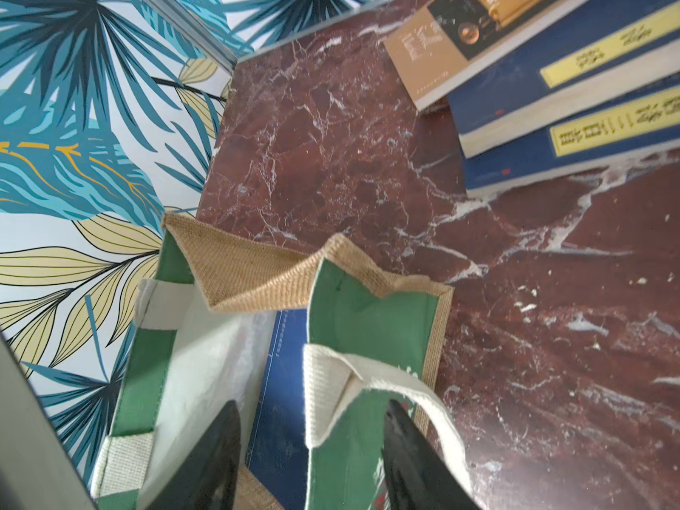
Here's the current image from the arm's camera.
1. If the image is revealed gradually from the bottom up, which of the white woven handle or the tan-brown book at (456,36) appears first?
the white woven handle
2. A curtain drawn sideways across the camera's view hides the tan-brown book at (456,36) sooner than the white woven handle. Was it drawn from the left or right?
right
3. At a constant speed, which of the white woven handle or the navy book at (617,45) would the camera reach later if heading straight for it?
the navy book
4. Which way in the image should the tan-brown book at (456,36) be dragged so it ends up nearer the white woven handle, left or right?
left
5. If the robot must leave behind whichever item appears nearer the bottom of the photo, which of the navy book at (617,45) or the white woven handle does it take?
the navy book
6. Sideways bump of the navy book at (617,45) with the gripper: trailing edge is right or left, camera view?
left
